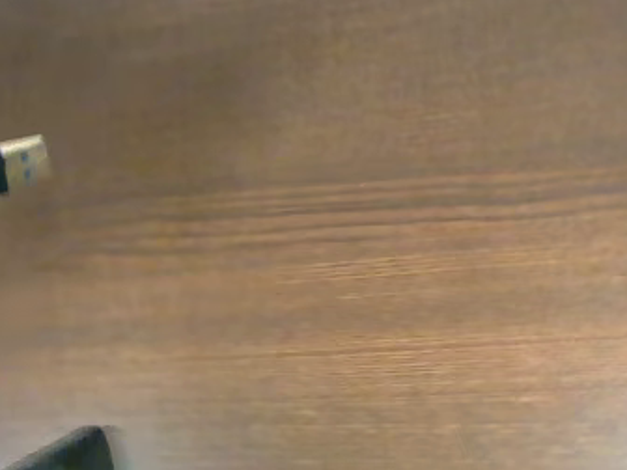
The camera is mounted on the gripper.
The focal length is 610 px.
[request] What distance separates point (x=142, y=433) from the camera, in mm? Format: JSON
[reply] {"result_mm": 399}
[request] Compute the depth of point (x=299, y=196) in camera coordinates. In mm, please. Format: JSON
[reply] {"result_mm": 391}
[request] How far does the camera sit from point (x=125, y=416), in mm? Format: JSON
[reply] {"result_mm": 405}
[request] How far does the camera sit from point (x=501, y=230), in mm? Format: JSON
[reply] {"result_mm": 347}
